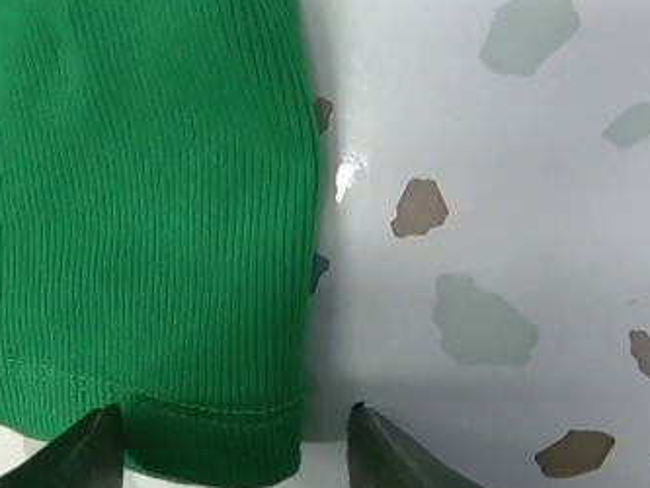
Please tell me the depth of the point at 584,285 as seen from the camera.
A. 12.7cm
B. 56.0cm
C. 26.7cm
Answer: A
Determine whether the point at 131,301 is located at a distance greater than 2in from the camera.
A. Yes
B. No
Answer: A
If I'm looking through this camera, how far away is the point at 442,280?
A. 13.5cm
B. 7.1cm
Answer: A
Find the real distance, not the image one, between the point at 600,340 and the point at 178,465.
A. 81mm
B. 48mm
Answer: A
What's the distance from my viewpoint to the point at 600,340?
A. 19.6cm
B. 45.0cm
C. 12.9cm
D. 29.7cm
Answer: C
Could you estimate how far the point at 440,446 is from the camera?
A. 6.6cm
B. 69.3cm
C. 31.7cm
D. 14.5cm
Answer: D
